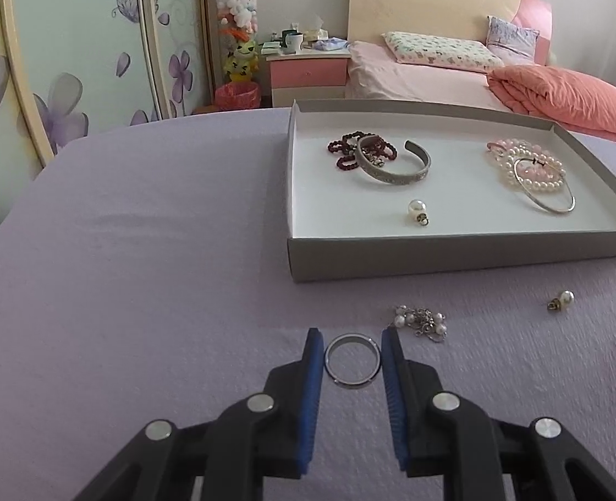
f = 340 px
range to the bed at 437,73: 142.8 cm
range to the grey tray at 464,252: 18.5 cm
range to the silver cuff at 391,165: 28.5 cm
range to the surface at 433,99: 119.5 cm
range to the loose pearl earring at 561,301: 17.0 cm
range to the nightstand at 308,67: 168.7 cm
